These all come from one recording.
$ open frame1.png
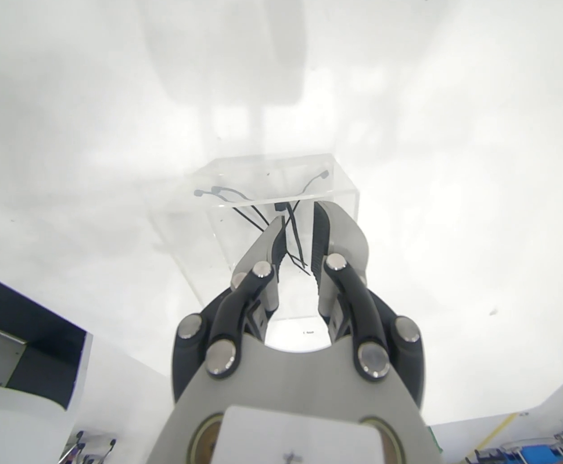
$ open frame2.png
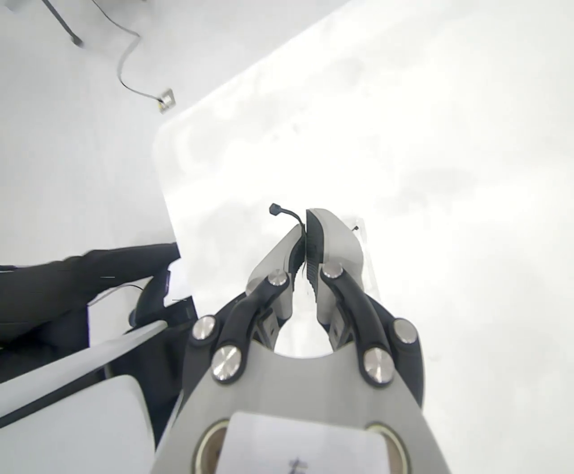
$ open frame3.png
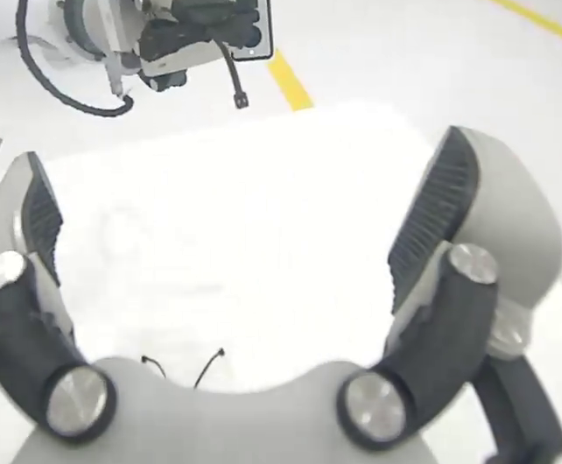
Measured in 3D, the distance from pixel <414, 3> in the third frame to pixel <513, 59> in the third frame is 27 inches.
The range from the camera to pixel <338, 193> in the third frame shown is 19 inches.
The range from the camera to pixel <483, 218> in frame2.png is 9 inches.
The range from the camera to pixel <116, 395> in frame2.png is 11 inches.
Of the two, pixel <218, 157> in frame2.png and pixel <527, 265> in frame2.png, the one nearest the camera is pixel <527, 265> in frame2.png.
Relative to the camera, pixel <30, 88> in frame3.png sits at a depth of 63 inches.
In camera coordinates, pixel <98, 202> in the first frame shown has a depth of 5 inches.
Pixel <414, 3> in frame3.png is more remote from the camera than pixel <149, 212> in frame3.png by 69 inches.
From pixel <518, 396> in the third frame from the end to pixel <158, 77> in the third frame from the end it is 29 inches.
